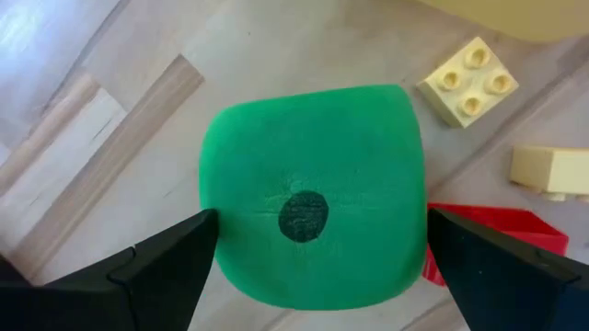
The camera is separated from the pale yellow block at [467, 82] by 14.5 centimeters.
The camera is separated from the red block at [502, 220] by 15.3 centimeters.
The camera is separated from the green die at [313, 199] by 10.0 centimeters.
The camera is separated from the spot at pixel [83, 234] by 20.9 centimeters.
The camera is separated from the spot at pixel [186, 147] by 19.0 centimeters.
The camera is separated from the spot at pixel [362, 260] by 9.9 centimeters.
